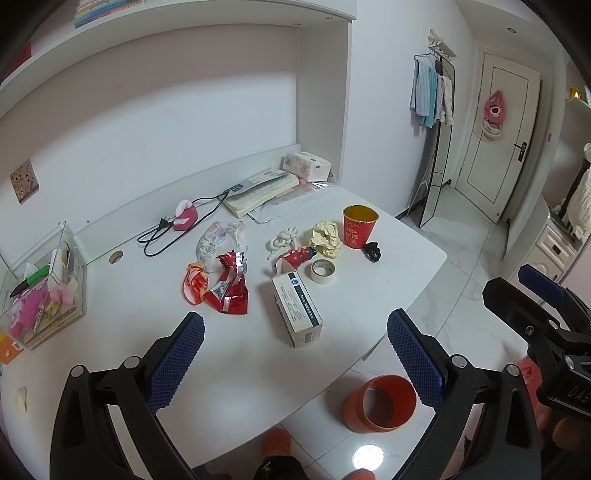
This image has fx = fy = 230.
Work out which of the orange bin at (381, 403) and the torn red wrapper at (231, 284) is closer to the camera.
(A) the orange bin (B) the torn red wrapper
(B) the torn red wrapper
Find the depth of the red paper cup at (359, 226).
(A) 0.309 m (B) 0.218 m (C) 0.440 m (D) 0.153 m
(C) 0.440 m
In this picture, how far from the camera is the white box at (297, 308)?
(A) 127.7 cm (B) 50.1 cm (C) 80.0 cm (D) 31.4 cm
(D) 31.4 cm
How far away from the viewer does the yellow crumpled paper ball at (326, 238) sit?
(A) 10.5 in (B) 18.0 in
(B) 18.0 in
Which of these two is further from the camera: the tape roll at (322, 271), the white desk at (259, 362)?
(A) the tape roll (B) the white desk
(A) the tape roll
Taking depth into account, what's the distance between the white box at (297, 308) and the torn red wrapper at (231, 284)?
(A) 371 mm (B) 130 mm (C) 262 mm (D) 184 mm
(B) 130 mm
